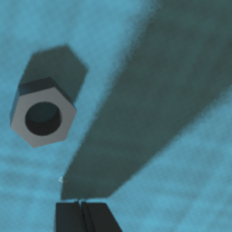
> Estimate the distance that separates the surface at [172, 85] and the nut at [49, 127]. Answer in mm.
37
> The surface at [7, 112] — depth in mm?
93
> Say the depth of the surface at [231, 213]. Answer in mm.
138
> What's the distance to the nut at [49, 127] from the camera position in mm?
94
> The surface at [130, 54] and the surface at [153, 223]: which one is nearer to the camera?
surface at [130, 54]
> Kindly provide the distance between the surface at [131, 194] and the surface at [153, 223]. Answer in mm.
18
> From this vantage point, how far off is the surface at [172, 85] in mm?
106
